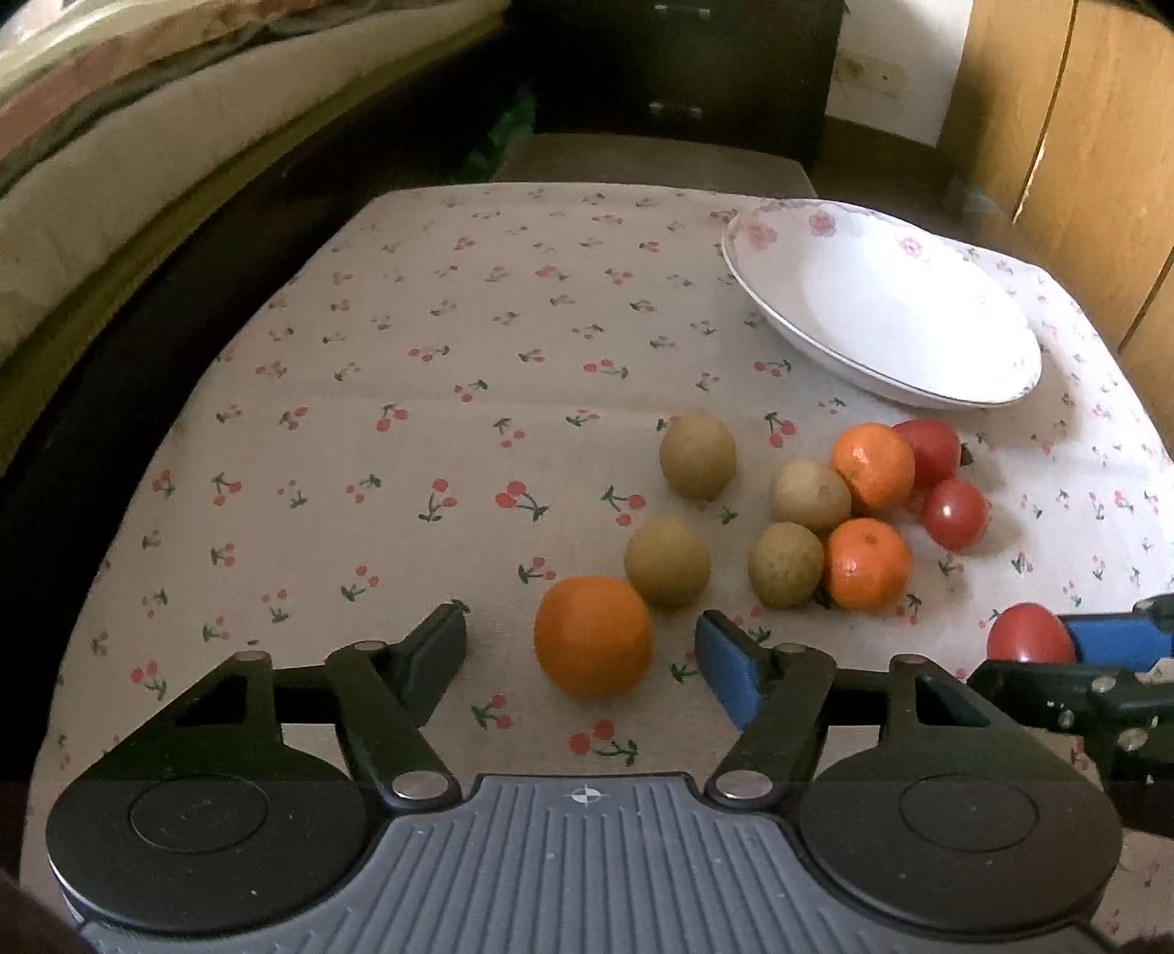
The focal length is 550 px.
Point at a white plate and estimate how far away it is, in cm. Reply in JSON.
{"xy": [862, 289], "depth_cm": 27.9}
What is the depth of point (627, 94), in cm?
79.6
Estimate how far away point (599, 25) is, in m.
0.690
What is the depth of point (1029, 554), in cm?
18.3
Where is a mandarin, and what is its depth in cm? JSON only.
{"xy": [593, 624], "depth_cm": 14.2}
